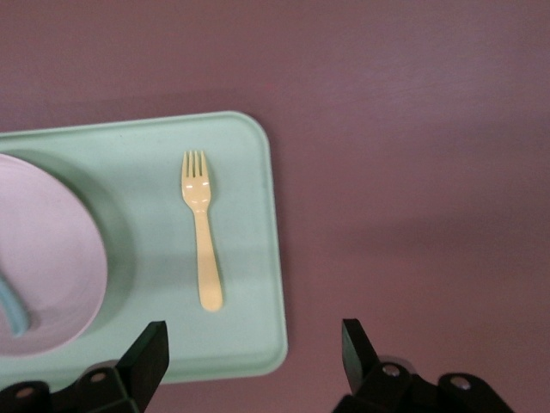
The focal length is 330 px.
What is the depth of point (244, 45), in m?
0.279
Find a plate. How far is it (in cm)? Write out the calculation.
Location: (51, 258)
Endpoints: (53, 177), (53, 348)
Size in pixels = 348 - 177 = 171 px
Real size: about 16.7 cm
Depth = focal length * real size / size in pixels = 330 * 16.7 / 171 = 32.2 cm
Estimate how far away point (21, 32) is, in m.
0.276
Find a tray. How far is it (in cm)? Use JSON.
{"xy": [155, 232], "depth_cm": 31.5}
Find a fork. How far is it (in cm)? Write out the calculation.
Location: (202, 232)
Endpoints: (190, 151), (213, 311)
Size in pixels = sqrt((213 - 190)^2 + (311 - 151)^2) = 162 px
Real size: about 15.7 cm
Depth = focal length * real size / size in pixels = 330 * 15.7 / 162 = 32.0 cm
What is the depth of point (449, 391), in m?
0.095
